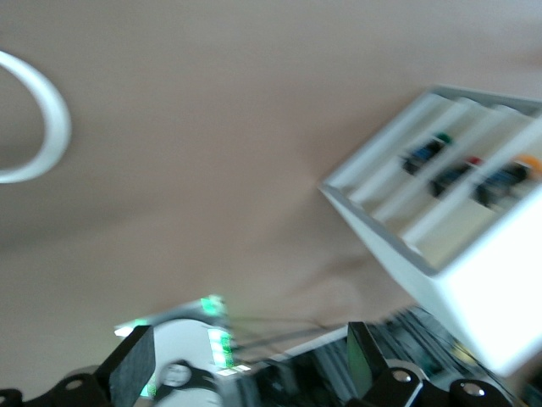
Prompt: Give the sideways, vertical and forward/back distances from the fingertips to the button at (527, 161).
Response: right by 33.3 cm, up by 9.8 cm and forward by 26.0 cm

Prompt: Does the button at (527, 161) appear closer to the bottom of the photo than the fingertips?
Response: no

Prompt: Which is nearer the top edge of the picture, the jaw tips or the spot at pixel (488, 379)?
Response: the jaw tips

